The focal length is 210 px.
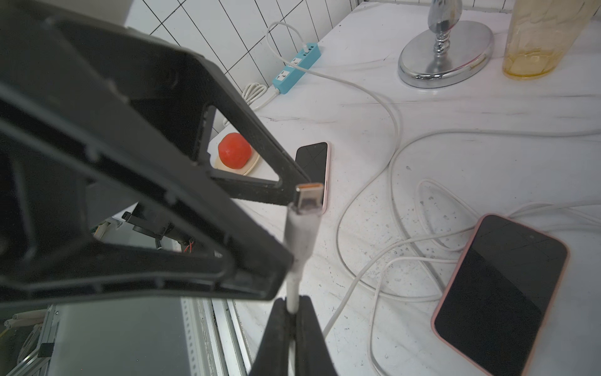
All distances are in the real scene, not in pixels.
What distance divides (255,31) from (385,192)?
0.572m

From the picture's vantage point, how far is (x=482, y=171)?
0.966ft

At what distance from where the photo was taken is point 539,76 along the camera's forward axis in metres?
0.321

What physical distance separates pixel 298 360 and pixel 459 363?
10.34 inches

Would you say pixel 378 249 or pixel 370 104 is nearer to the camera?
pixel 378 249

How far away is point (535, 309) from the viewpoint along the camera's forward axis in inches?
8.15

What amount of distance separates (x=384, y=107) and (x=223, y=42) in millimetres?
477

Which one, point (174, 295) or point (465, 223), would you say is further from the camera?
point (465, 223)

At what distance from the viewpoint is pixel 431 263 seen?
10.68 inches

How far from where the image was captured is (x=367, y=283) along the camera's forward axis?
0.960 feet

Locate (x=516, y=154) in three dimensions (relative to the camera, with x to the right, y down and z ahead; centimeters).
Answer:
(30.4, -4.3, 28.6)

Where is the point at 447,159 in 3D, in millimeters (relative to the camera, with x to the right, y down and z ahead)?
(237, -41, 324)

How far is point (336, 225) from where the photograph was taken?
0.352 metres

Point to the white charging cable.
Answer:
[300, 240]

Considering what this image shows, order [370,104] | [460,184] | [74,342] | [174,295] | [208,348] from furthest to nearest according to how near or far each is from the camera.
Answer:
[74,342]
[370,104]
[208,348]
[460,184]
[174,295]

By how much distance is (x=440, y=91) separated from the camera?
389 millimetres

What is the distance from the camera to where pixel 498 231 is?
245mm

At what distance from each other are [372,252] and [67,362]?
0.726 metres
